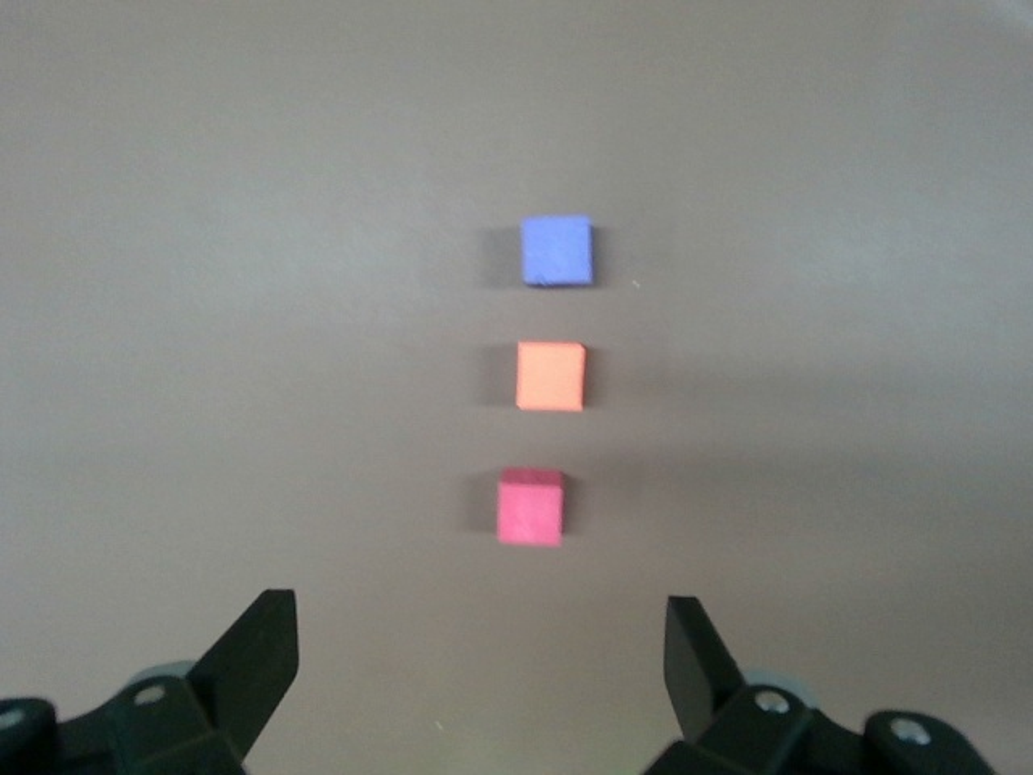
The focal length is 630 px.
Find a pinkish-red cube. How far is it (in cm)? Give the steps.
Pixel: (528, 491)
Opposite edges: (528, 543), (532, 468)
Apparent span = √((532 - 528)² + (543 - 468)²) = 75 px
Physical span ≈ 7.6 cm
Distance from the camera = focal length · physical span / apparent span = 630 · 7.6 / 75 = 63.8 cm
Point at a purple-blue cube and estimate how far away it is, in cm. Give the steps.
Pixel: (557, 241)
Opposite edges: (556, 215), (556, 284)
Apparent span = 284 - 215 = 69 px
Physical span ≈ 6.2 cm
Distance from the camera = focal length · physical span / apparent span = 630 · 6.2 / 69 = 56.6 cm
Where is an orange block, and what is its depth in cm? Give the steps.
Pixel: (551, 367)
Opposite edges: (549, 409), (552, 342)
Apparent span = √((552 - 549)² + (409 - 342)²) = 67 px
Physical span ≈ 6.1 cm
Distance from the camera = focal length · physical span / apparent span = 630 · 6.1 / 67 = 57.4 cm
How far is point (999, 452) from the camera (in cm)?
64.3
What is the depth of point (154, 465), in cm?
66.9
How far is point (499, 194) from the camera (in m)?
0.621
